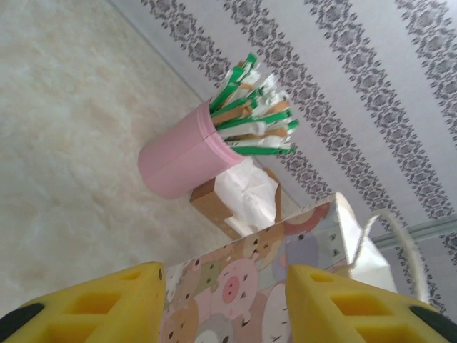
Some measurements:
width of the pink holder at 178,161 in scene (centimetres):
9.4
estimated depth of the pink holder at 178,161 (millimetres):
404
